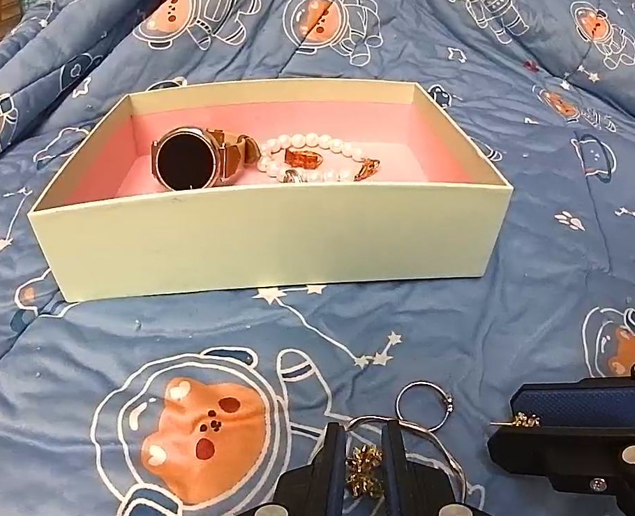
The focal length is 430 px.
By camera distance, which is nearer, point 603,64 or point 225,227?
point 225,227

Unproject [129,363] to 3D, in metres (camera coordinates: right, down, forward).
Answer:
(-0.071, 0.037, 0.146)

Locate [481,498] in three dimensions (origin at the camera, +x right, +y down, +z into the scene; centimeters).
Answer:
(5.0, 7.4, 11.1)

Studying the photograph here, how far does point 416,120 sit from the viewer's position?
0.271m

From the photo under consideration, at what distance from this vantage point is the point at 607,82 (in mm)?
428

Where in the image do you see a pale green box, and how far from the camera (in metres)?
(269, 244), 0.167 metres

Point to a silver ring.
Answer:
[422,404]

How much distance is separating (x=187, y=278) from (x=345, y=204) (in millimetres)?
72

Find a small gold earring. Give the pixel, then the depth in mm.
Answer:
(363, 468), 119 mm

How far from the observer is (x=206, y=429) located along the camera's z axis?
5.00 inches

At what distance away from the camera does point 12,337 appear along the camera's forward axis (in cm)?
15.2

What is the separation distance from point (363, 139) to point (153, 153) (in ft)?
0.471

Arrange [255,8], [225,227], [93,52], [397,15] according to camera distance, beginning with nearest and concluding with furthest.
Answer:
[225,227], [93,52], [255,8], [397,15]

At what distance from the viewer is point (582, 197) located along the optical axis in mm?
272

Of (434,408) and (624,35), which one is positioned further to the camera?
(624,35)

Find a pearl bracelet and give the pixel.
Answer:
[321, 163]

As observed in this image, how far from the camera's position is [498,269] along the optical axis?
0.197 meters

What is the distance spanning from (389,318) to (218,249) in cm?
7.4

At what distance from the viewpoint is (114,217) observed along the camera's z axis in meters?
0.150

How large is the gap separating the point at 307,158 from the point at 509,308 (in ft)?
0.496

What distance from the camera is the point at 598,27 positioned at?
1.365 feet

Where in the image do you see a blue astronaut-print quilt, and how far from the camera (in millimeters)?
(576, 146), 324 millimeters

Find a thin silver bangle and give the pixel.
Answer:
(446, 460)
